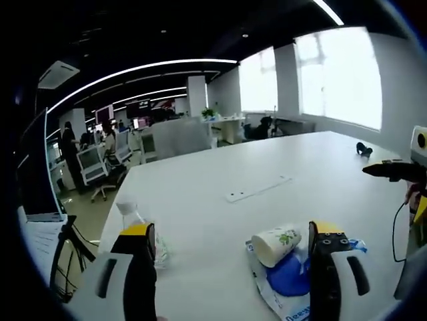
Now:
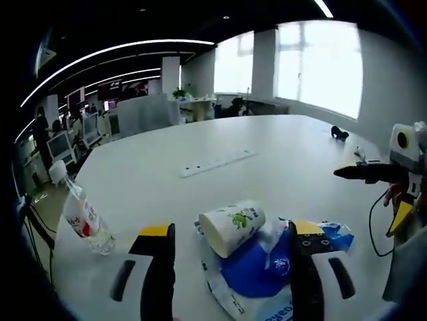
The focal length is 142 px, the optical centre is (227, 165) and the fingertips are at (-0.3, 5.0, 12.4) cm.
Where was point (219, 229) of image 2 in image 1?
[270, 245]
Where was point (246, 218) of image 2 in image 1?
[288, 237]
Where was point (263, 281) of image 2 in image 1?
[297, 283]
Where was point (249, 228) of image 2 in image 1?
[290, 244]
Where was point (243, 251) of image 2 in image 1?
[283, 262]
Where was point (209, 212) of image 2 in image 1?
[261, 234]
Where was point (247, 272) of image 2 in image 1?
[286, 277]
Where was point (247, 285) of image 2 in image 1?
[286, 287]
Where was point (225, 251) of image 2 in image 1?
[272, 262]
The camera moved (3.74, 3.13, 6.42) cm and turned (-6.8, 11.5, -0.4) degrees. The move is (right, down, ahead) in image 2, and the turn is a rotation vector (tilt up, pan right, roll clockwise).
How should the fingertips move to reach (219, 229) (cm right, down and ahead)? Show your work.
Match in image 1: (270, 245)
Lens distortion: too large to triangulate
Depth ≈ 15.7 cm
Right of the camera ≈ -0.9 cm
Down from the camera ≈ 7.6 cm
Offset = (right, down, depth) - fingertips = (-0.9, 7.6, 15.7) - (-0.3, 5.0, 12.4) = (-0.6, 2.6, 3.3) cm
Between the fingers? no
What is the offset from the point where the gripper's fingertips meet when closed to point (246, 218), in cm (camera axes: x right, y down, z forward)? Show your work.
Match in image 1: (288, 237)
Lens distortion: too large to triangulate
Depth ≈ 18.1 cm
Right of the camera ≈ 2.6 cm
Down from the camera ≈ 7.2 cm
Offset = (right, down, depth) - fingertips = (2.6, 7.2, 18.1) - (-0.3, 5.0, 12.4) = (2.9, 2.2, 5.7) cm
Between the fingers? no
